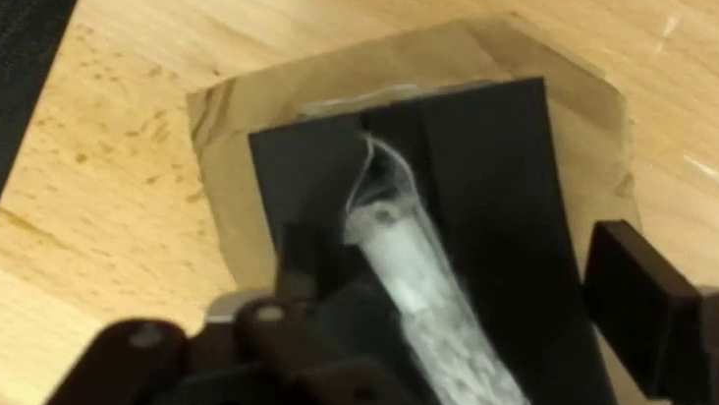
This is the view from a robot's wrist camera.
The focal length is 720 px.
In this picture, how far from the camera is the spot at pixel (500, 168)?
[A] 4 centimeters
[B] 8 centimeters
[C] 16 centimeters
[D] 30 centimeters
-> [C]
Which has the larger distance to the camera, the spot at pixel (187, 154) or the spot at pixel (323, 184)?
[A] the spot at pixel (187, 154)
[B] the spot at pixel (323, 184)
-> [A]
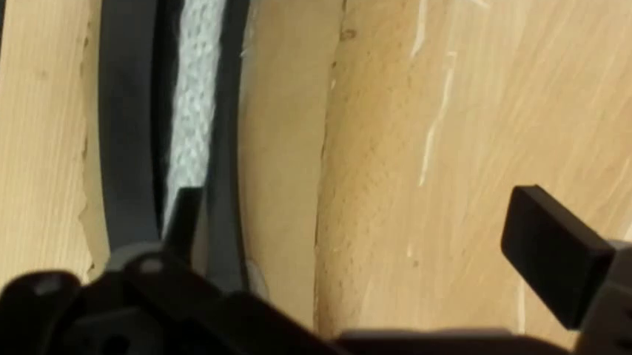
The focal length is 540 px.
In this picture, how far from the camera is the spot at pixel (292, 59)?
[A] 26 centimeters
[B] 47 centimeters
-> [A]
Which has the larger distance to the camera, the spot at pixel (348, 59) or the spot at pixel (105, 262)?
[A] the spot at pixel (105, 262)
[B] the spot at pixel (348, 59)
-> [B]
